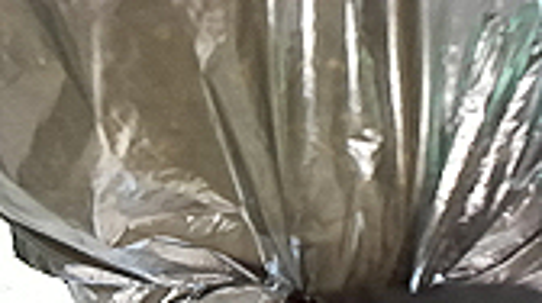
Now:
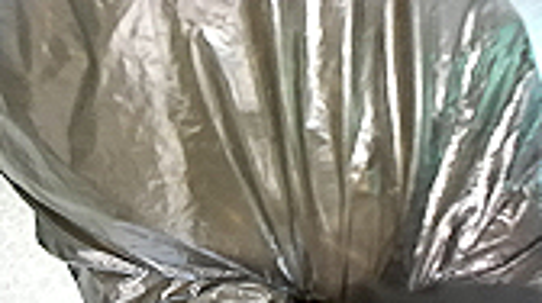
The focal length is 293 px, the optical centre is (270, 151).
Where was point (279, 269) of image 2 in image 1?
out of view
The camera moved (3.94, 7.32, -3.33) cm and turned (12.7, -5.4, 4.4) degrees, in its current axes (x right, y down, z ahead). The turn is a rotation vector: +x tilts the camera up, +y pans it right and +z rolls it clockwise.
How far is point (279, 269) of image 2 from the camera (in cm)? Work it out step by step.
Same point in image 1: out of view, so can't triangulate
Estimated depth ≈ 13.1 cm
